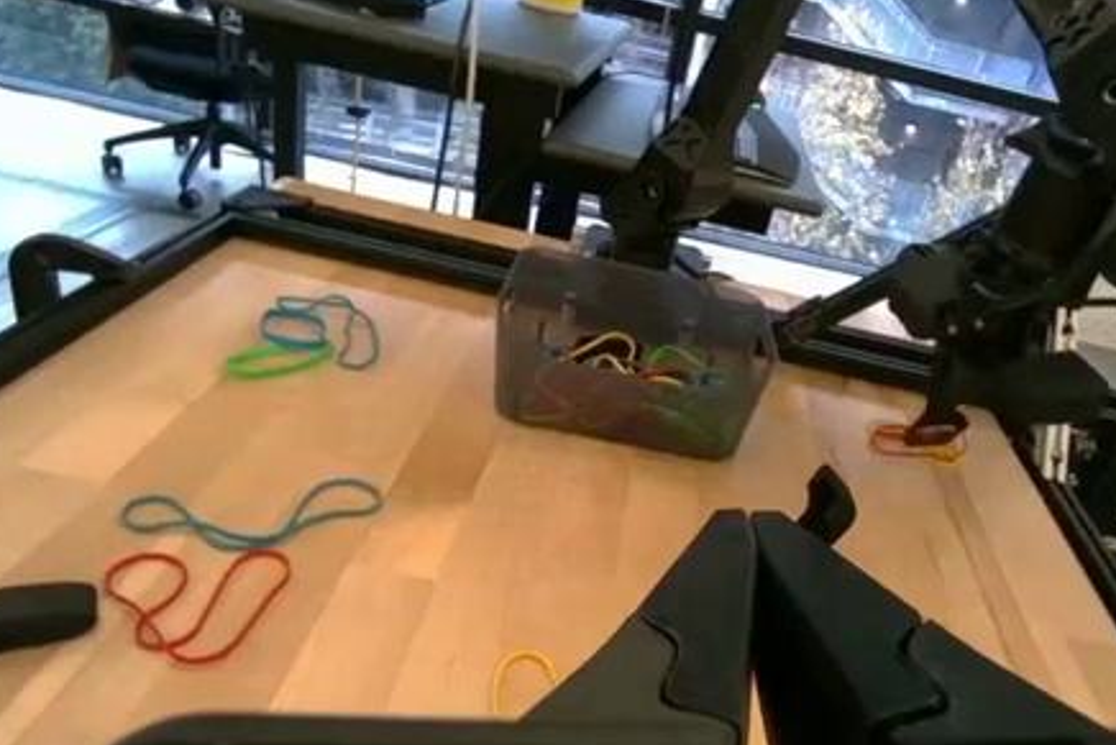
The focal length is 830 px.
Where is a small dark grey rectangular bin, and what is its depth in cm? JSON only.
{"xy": [577, 300], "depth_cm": 66.5}
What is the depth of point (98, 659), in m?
0.351
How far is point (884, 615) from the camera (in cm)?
7.4
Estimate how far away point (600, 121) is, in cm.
111.1
